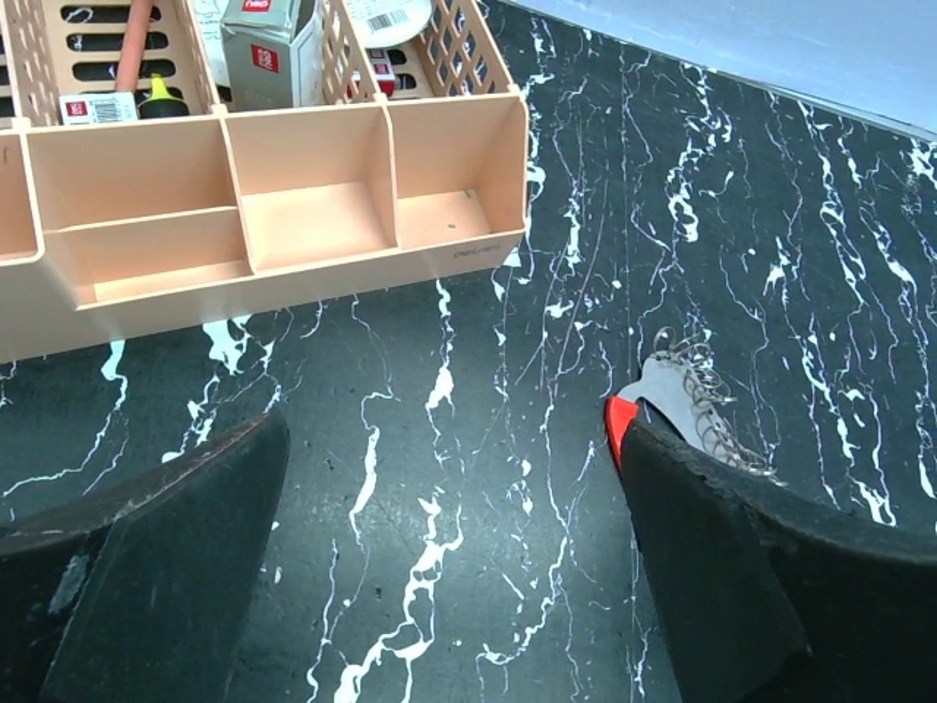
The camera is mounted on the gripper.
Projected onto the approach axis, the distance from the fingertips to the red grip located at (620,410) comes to 12.7 cm.
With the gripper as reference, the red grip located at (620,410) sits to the right.
